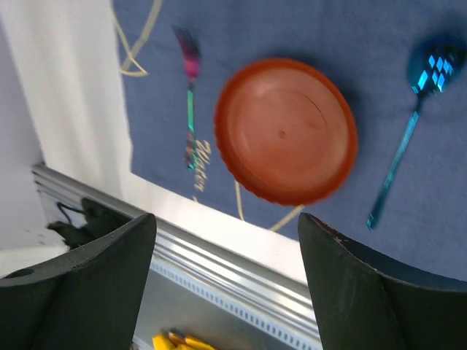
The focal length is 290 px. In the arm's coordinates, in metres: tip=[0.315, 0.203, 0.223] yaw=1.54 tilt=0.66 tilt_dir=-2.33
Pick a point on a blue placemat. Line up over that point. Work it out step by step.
Blue placemat: at (360, 41)
Spot straight below the gripper: (322, 125)
Gap right in the picture ≈ 0.024 m
Gap up in the picture ≈ 0.084 m
Picture right, in the arm's axes = (cos(yaw), sin(yaw)) = (cos(1.54), sin(1.54)) = (0.031, 1.000)
Picture up, in the arm's axes = (-sin(yaw), cos(yaw)) = (-1.000, 0.031)
Move = gap right · picture right + gap up · picture up = 0.024 · (0.031, 1.000) + 0.084 · (-1.000, 0.031) = (-0.083, 0.027) m
Target = tip + move = (0.315, 0.203) + (-0.083, 0.027) = (0.232, 0.230) m
Distance to move = √((-0.083)² + 0.027²) = 0.087 m
Lined up before the move (within 0.02 m)? 0.087 ≥ 0.02, so no
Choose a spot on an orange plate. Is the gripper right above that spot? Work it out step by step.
Orange plate: at (286, 130)
Spot straight below the gripper: (322, 125)
Gap right in the picture ≈ -0.040 m
Gap up in the picture ≈ -0.013 m
Picture right, in the arm's axes = (cos(yaw), sin(yaw)) = (cos(1.54), sin(1.54)) = (0.031, 1.000)
Picture up, in the arm's axes = (-sin(yaw), cos(yaw)) = (-1.000, 0.031)
Move = gap right · picture right + gap up · picture up = -0.040 · (0.031, 1.000) + (-0.013) · (-1.000, 0.031) = (0.012, -0.040) m
Target = tip + move = (0.315, 0.203) + (0.012, -0.040) = (0.327, 0.163) m
Distance to move = √(0.012² + (-0.040)²) = 0.042 m
Lined up (within 0.02 m)? 0.042 ≥ 0.02, so no
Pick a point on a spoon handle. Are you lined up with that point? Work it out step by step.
Spoon handle: at (376, 211)
Spot straight below the gripper: (322, 125)
Gap right in the picture ≈ 0.074 m
Gap up in the picture ≈ -0.090 m
Picture right, in the arm's axes = (cos(yaw), sin(yaw)) = (cos(1.54), sin(1.54)) = (0.031, 1.000)
Picture up, in the arm's axes = (-sin(yaw), cos(yaw)) = (-1.000, 0.031)
Move = gap right · picture right + gap up · picture up = 0.074 · (0.031, 1.000) + (-0.090) · (-1.000, 0.031) = (0.092, 0.071) m
Target = tip + move = (0.315, 0.203) + (0.092, 0.071) = (0.407, 0.274) m
Distance to move = √(0.092² + 0.071²) = 0.116 m
Lined up (within 0.02 m)? 0.116 ≥ 0.02, so no
